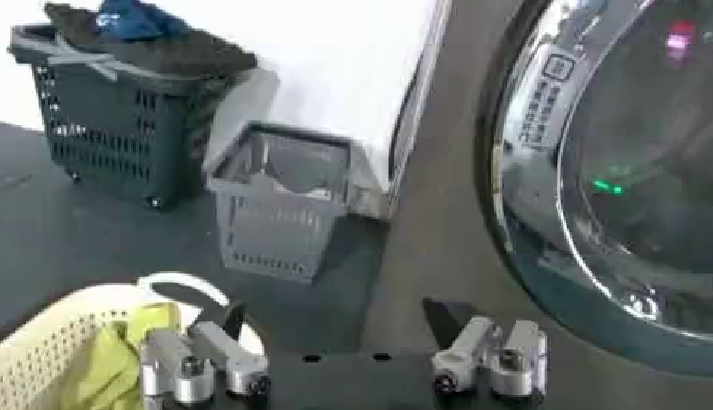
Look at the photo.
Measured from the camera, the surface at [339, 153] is 1.296 m away.
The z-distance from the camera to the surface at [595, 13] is 0.449 m.
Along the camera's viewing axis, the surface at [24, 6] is 1.228 m out.
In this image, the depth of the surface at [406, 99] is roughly 1.252 m.
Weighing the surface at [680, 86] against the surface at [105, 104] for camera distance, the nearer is the surface at [680, 86].
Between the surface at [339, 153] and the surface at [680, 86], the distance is 0.859 m.
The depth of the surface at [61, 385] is 0.569 m.
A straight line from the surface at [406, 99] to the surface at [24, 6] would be 1.064 m long.
